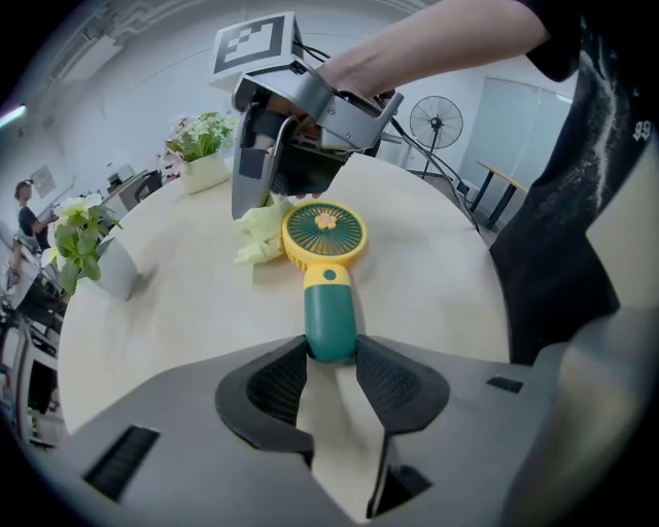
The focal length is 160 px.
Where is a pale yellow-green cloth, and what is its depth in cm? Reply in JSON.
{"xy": [259, 225], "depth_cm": 13.2}
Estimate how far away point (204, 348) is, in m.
0.106
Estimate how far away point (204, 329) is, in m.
0.116
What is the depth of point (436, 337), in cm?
11.9
